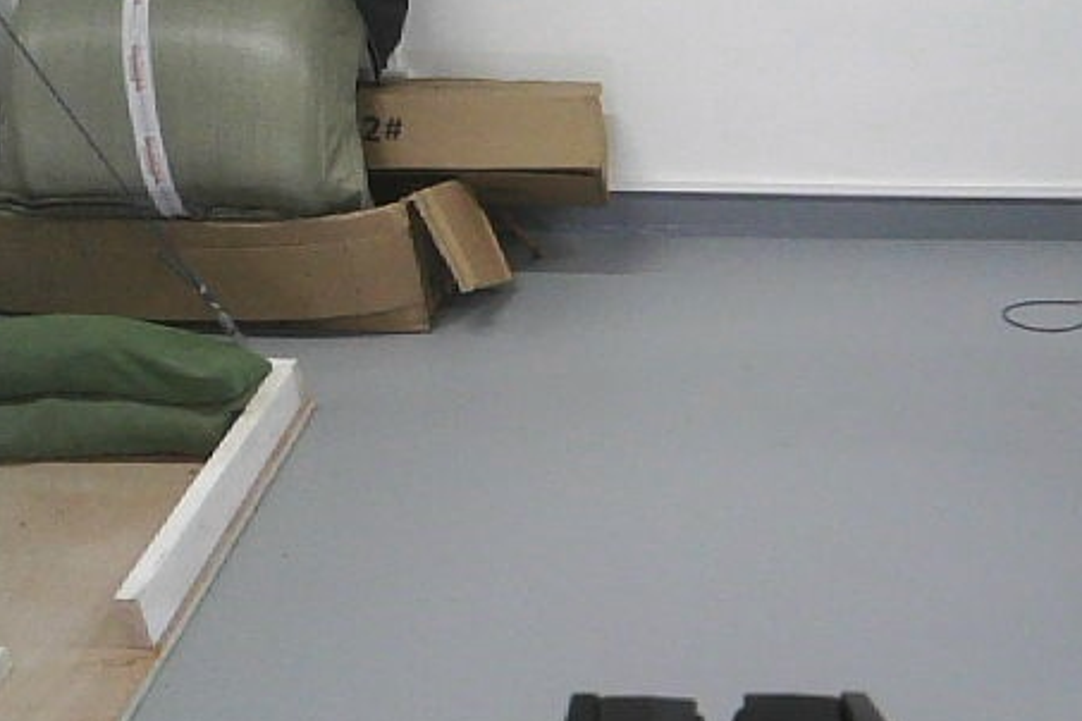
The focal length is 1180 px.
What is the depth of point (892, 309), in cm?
249.4
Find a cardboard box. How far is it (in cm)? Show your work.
Position in the image: (524, 142)
Edge pixels: (483, 82), (483, 201)
Span in the image = 201 - 82 = 119 px
True span: about 24.0 cm
Distance from the camera = focal length * true span / span in the image = 1180 * 24.0 / 119 = 238.0 cm
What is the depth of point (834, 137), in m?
2.709
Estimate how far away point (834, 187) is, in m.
2.765
